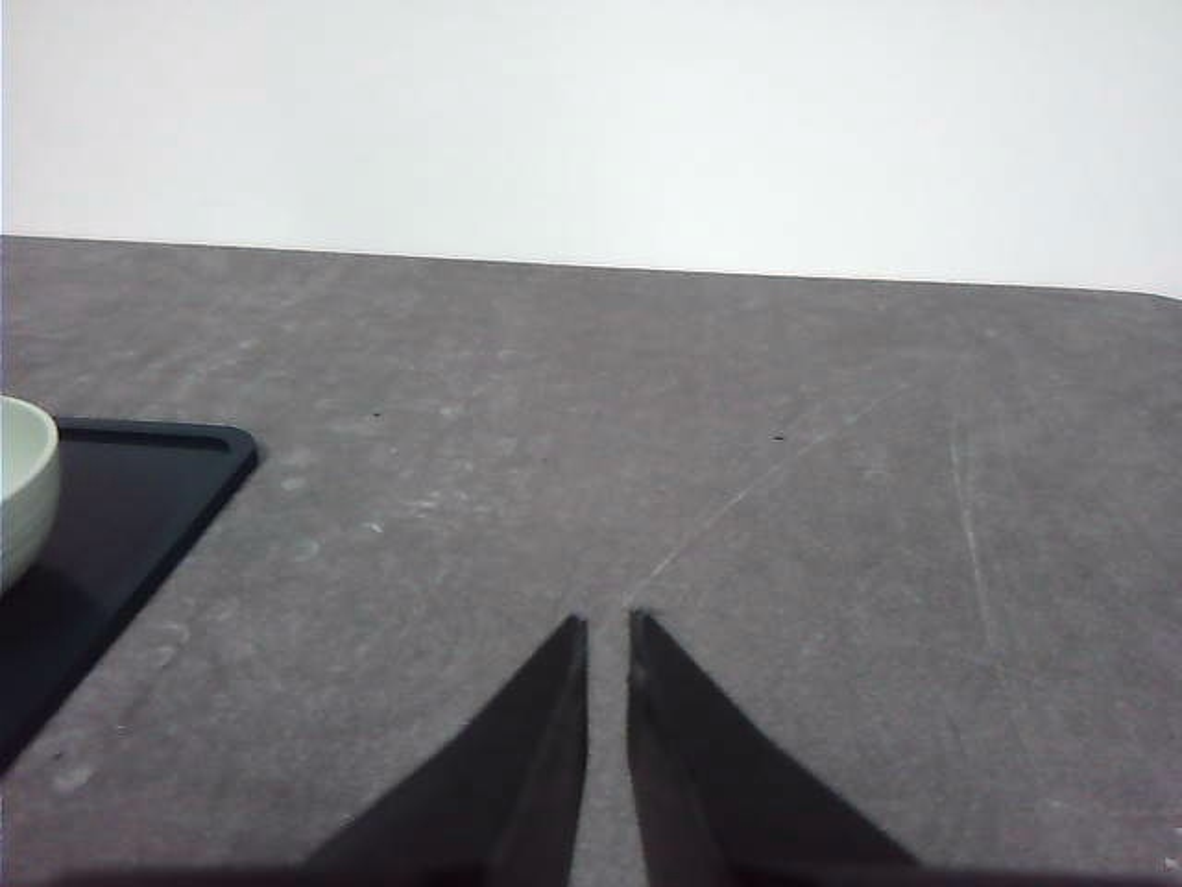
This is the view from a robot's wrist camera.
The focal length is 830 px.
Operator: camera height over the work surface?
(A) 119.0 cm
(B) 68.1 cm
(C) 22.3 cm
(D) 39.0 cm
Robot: (C) 22.3 cm
